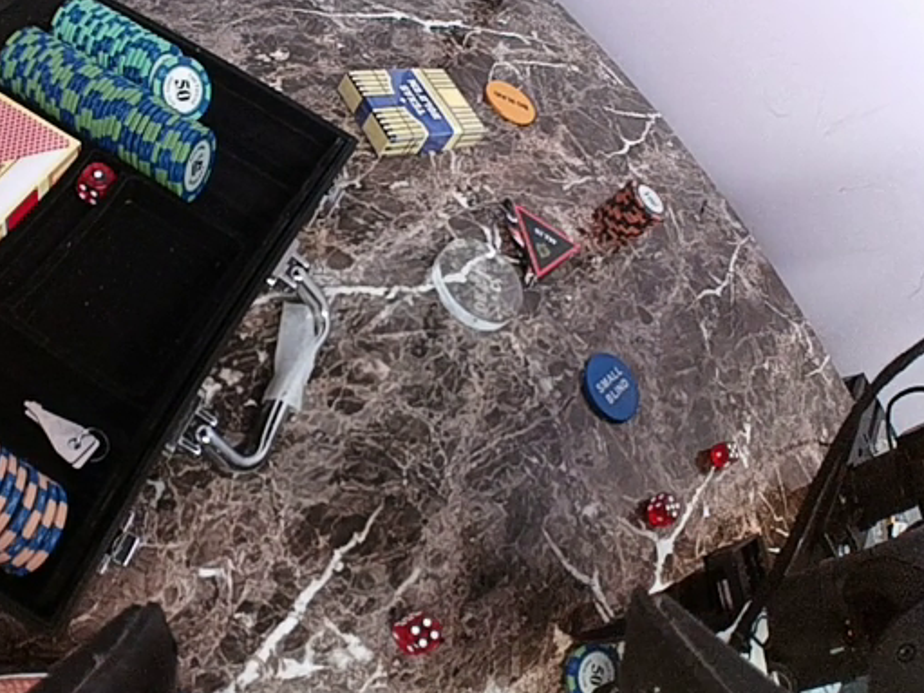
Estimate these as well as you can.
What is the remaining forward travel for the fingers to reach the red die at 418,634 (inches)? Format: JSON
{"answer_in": 4.5}
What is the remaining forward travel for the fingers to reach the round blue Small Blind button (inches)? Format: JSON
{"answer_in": 10.8}
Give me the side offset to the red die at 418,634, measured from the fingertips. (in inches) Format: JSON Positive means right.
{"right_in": 0.5}
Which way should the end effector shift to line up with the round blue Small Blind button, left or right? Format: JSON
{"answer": "right"}
